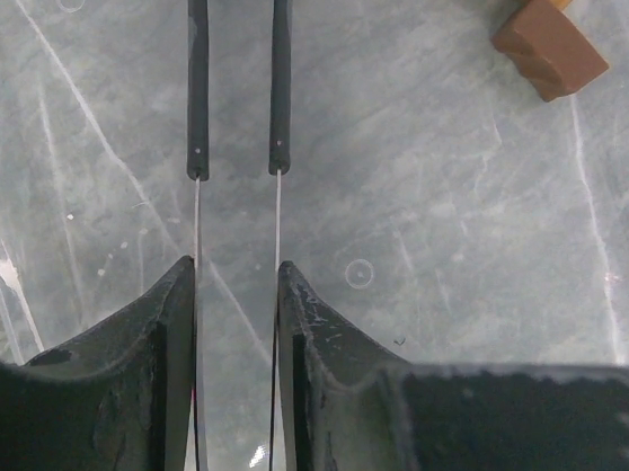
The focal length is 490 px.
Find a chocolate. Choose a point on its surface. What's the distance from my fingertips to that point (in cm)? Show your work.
Where the fingertips would meet: pixel (240, 267), depth ≈ 14.9 cm
Chocolate: pixel (538, 38), depth ≈ 16.7 cm
Forward = object depth - fingertip depth = 16.7 - 14.9 = 1.8 cm
Right of the fingertips ≈ 10.2 cm
Down from the fingertips ≈ -7.7 cm
Distance = sqrt(forward^2 + right^2 + down^2) = sqrt(1.8^2 + 10.2^2 + (-7.7)^2) = 12.9 cm
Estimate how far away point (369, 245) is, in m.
0.184
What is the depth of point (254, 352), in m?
0.182
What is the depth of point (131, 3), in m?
0.183
